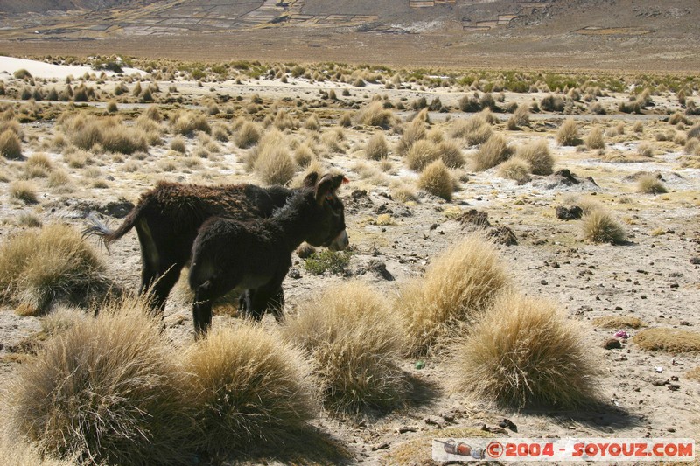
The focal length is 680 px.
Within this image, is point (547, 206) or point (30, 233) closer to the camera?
point (30, 233)

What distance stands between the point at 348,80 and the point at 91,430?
53.7m

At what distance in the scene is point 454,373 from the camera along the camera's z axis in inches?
252

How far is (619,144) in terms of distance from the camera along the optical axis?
85.5 feet

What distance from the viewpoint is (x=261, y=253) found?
6.13 m

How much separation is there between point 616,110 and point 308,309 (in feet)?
129

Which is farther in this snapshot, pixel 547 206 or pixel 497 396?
pixel 547 206

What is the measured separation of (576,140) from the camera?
26047 millimetres

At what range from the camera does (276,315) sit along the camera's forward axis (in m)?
6.80

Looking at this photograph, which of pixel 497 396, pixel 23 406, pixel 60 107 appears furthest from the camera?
pixel 60 107

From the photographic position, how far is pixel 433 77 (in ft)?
213

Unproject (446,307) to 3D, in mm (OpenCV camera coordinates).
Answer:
(1040, 800, 7328)

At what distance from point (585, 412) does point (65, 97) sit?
37432 mm

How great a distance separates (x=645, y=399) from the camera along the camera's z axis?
19.9ft

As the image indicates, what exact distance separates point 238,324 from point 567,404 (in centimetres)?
291

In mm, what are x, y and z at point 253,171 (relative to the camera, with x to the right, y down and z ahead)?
(-2618, -1658, 18438)

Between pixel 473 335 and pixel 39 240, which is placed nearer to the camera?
pixel 473 335

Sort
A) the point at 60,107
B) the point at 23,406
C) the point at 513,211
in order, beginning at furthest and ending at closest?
the point at 60,107, the point at 513,211, the point at 23,406

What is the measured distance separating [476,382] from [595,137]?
818 inches

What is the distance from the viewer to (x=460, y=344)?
259 inches

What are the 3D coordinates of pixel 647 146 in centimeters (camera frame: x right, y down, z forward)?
(1026, -298, 2345)

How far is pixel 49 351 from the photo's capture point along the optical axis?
4.68 meters

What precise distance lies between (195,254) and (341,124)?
79.5 ft
